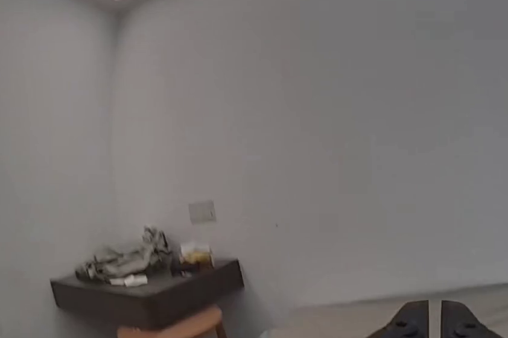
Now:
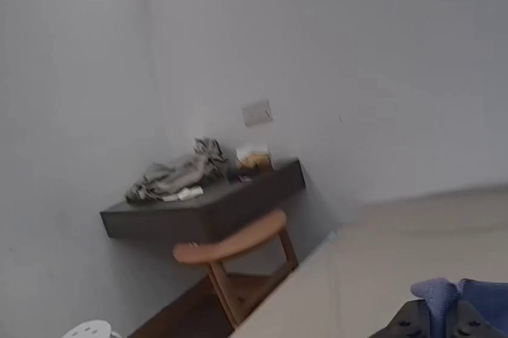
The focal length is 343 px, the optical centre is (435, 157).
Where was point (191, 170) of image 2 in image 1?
[138, 258]
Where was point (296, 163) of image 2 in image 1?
[235, 263]
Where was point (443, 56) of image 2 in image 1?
[371, 174]
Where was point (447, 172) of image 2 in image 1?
[375, 280]
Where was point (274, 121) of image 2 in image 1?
[217, 221]
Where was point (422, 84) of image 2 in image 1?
[351, 198]
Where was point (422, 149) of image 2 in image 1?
[350, 258]
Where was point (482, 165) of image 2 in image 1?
[407, 275]
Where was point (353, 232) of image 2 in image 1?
[284, 334]
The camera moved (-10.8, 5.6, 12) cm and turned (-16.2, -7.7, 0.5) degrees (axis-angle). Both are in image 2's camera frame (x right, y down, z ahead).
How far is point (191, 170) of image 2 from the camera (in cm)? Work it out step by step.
In image 1: (138, 258)
Lens distortion: too large to triangulate
Depth by eye ~ 127.5 cm
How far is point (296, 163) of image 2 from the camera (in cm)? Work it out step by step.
In image 1: (235, 263)
Lens distortion: too large to triangulate
Depth by eye ~ 147.7 cm
